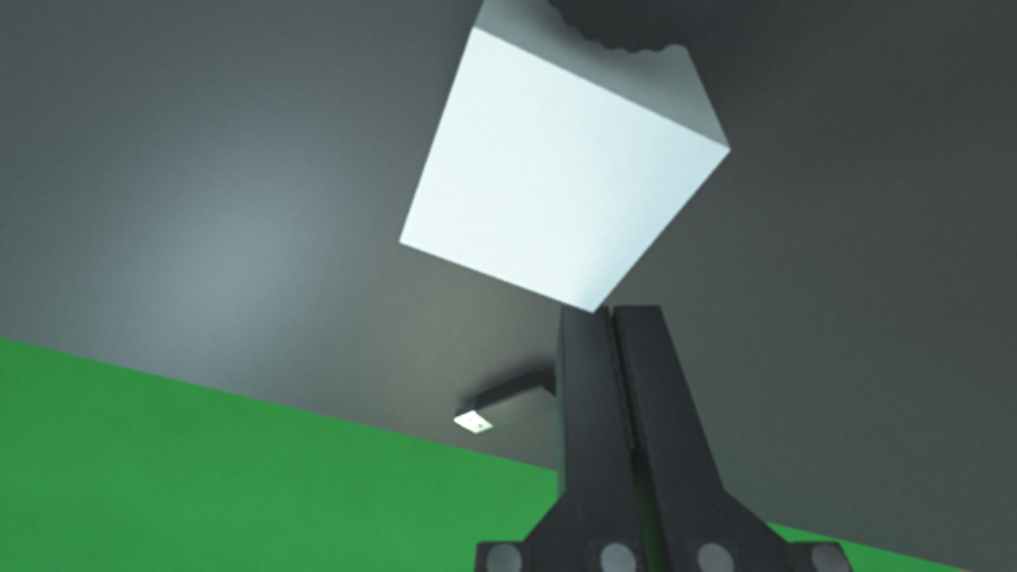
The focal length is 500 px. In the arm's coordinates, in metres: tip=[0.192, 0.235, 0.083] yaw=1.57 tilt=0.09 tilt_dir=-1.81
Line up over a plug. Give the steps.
Plug: at (510, 402)
Going straight down, the gripper lands at: (599, 242)
Gap right in the picture ≈ -0.023 m
Gap up in the picture ≈ -0.067 m
Picture right, in the arm's axes = (cos(yaw), sin(yaw)) = (cos(1.57), sin(1.57)) = (0.001, 1.000)
Picture up, in the arm's axes = (-sin(yaw), cos(yaw)) = (-1.000, 0.001)
Move = gap right × picture right + gap up × picture up = -0.023 × (0.001, 1.000) + (-0.067) × (-1.000, 0.001) = (0.067, -0.023) m
Target = tip + move = (0.192, 0.235) + (0.067, -0.023) = (0.259, 0.212) m
Length of the move = √(0.067² + (-0.023)²) = 0.071 m
Lined up to begin with (within 0.02 m)? 0.071 ≥ 0.02, so no
